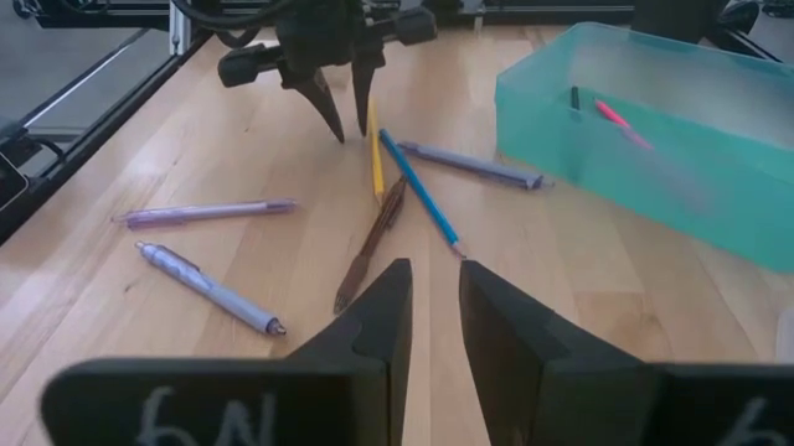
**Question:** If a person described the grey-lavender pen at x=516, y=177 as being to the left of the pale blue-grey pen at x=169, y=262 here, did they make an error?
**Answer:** yes

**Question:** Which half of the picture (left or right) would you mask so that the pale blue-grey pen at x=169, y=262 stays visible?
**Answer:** right

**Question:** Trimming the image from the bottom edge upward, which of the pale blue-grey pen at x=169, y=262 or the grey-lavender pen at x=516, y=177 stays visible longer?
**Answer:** the grey-lavender pen

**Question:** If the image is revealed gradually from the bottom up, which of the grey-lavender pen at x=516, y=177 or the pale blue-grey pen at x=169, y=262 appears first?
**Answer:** the pale blue-grey pen

